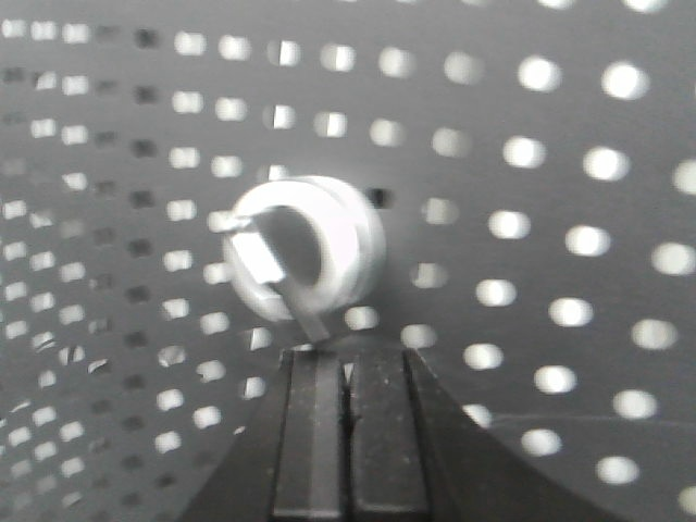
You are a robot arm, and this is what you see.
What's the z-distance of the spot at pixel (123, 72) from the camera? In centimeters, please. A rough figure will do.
18 centimeters
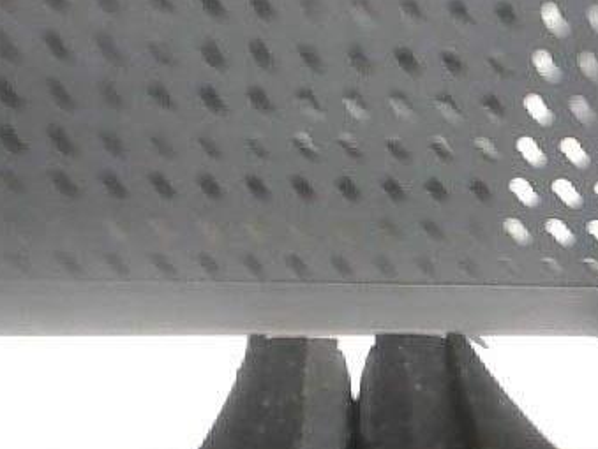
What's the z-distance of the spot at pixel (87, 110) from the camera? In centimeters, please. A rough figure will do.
29 centimeters
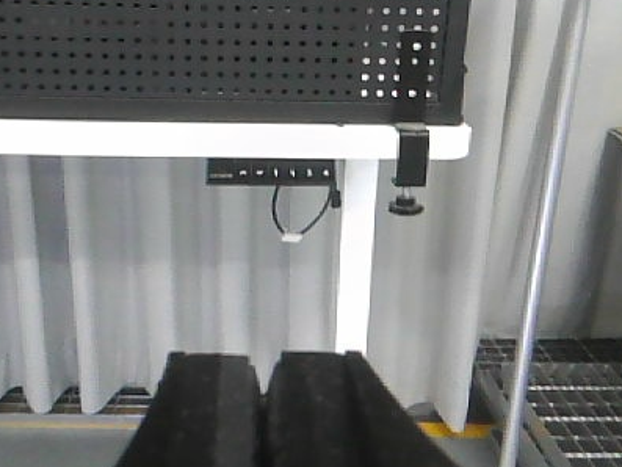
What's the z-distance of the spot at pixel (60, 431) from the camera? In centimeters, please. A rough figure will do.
166 centimeters
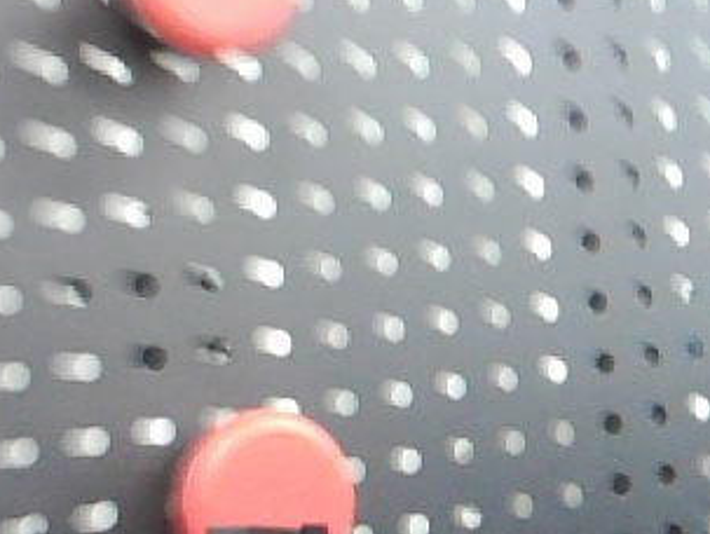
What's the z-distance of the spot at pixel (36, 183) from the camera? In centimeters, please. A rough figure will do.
23 centimeters
